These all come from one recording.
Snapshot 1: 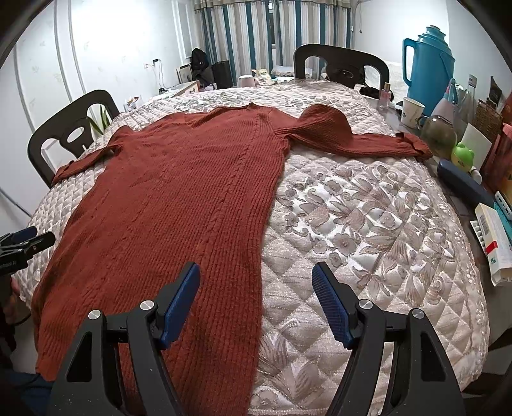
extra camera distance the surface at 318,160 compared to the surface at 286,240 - 75 millimetres
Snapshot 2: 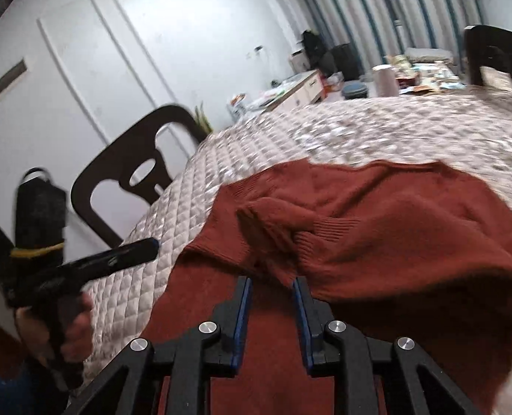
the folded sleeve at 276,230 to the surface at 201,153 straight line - 378 millimetres
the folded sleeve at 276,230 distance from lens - 169 millimetres
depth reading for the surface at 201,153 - 493 millimetres
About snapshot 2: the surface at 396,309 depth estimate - 115 millimetres
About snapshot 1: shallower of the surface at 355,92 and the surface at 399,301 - the surface at 399,301
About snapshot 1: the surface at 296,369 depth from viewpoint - 99 millimetres
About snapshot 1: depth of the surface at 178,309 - 78 millimetres
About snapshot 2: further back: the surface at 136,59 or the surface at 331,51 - the surface at 331,51
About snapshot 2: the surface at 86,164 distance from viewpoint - 1078 millimetres
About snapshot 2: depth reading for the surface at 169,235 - 314 millimetres
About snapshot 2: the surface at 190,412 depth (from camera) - 38 millimetres
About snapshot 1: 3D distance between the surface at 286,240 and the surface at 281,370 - 108 millimetres
